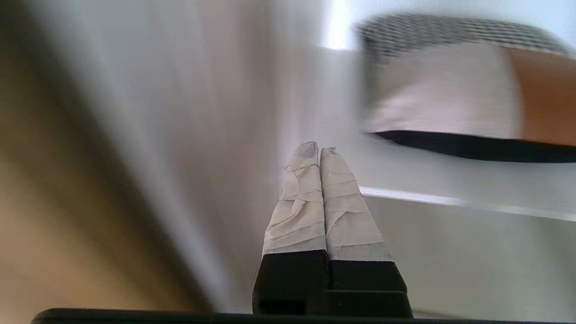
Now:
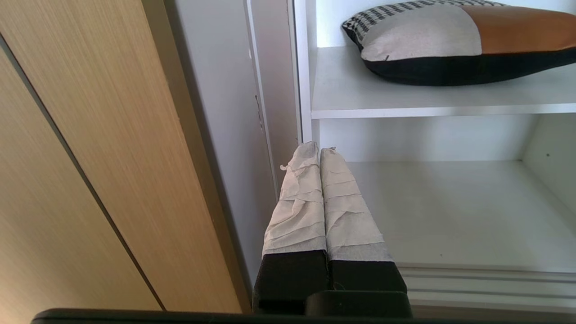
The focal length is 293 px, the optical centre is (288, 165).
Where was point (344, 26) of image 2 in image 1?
[363, 31]
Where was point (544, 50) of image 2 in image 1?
out of view
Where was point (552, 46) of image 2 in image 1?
out of view
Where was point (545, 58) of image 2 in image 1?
out of view
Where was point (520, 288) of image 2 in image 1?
out of view
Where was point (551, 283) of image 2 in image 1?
out of view
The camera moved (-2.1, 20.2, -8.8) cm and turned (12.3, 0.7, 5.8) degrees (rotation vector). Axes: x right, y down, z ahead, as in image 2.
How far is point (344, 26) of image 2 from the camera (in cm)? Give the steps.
In image 1: (363, 31)
Lens distortion: small
Without the rotation = (363, 31) rotated by (-12.3, -0.7, -5.8) degrees = (344, 95)
Parallax in y = 95 − 26 = 69 px
Pixels from centre = 95 − 165 = -70 px
Depth = (focal length × move down − pixels from centre × move ahead) / parallax = (293 × 20.2 − (-70) × (-8.8)) / 69 = (5918.6 − 616) / 69 = 5302.6 / 69 = 76.8 cm
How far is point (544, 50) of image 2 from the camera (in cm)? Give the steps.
In image 1: out of view, so can't triangulate
Estimated depth ≈ 53.4 cm
